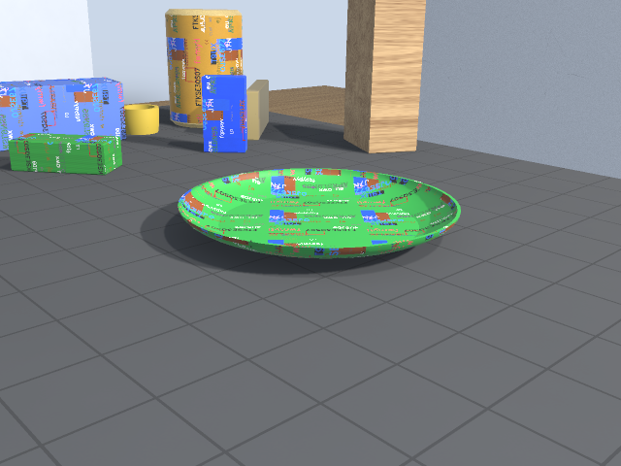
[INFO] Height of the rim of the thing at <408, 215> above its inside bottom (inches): 0.5
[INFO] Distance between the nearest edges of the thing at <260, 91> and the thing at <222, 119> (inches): 1.5
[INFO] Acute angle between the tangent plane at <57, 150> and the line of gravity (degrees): 0
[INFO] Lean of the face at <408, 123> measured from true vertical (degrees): 0
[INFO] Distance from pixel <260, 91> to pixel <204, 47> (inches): 2.9
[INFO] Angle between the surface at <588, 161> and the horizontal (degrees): 90
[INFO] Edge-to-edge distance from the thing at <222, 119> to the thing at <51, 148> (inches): 2.9
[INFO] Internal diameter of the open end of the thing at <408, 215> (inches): 5.9
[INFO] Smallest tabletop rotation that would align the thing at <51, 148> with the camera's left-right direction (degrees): 7
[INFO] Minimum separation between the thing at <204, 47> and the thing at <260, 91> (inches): 0.5
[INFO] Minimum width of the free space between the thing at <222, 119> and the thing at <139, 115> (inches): 3.3
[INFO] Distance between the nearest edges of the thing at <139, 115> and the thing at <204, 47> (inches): 1.0
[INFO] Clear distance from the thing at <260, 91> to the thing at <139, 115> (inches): 3.3
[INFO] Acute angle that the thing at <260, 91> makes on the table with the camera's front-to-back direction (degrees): 2
